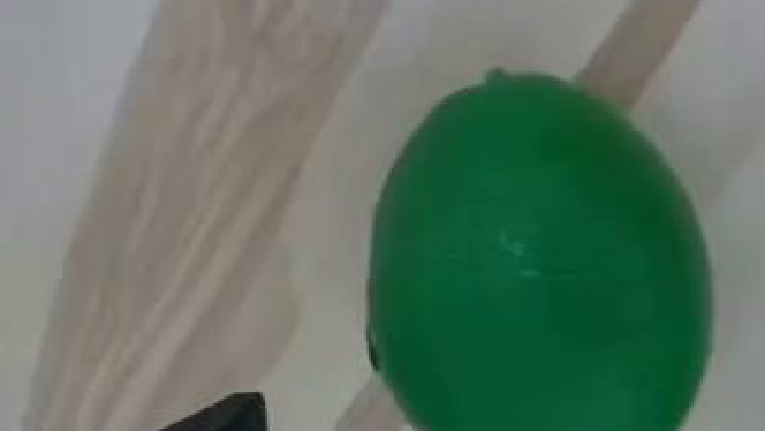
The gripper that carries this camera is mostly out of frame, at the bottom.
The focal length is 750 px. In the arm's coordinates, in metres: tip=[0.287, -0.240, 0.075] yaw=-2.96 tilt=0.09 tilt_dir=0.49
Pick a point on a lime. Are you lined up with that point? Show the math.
Lime: at (538, 284)
Spot straight below the gripper: (544, 354)
Offset right in the image ≈ -0.001 m
Offset up in the image ≈ 0.013 m
Image right, in the arm's axes = (cos(yaw), sin(yaw)) = (cos(-2.96), sin(-2.96)) = (-0.984, -0.181)
Image up, in the arm's axes = (-sin(yaw), cos(yaw)) = (0.181, -0.984)
Move = offset right · image right + offset up · image up = -0.001 · (-0.984, -0.181) + 0.013 · (0.181, -0.984) = (0.003, -0.013) m
New position = tip + move = (0.287, -0.240) + (0.003, -0.013) = (0.290, -0.253) m
Length of the move = √(0.003² + (-0.013)²) = 0.013 m
Lined up (within 0.02 m)? 0.013 < 0.02, so yes
